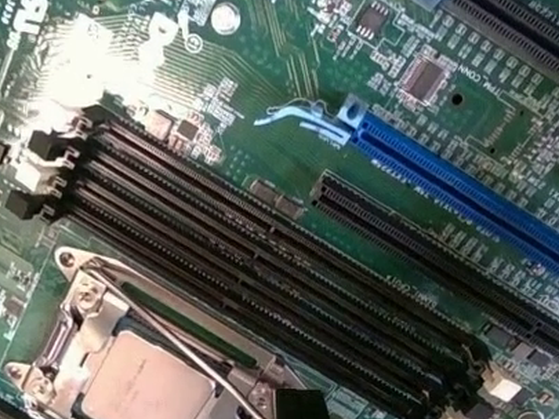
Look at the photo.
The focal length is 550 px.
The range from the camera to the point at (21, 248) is 18 centimetres.
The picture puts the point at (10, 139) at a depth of 17 centimetres.
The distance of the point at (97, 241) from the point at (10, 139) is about 4 centimetres.
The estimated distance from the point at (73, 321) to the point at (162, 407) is 4 centimetres.
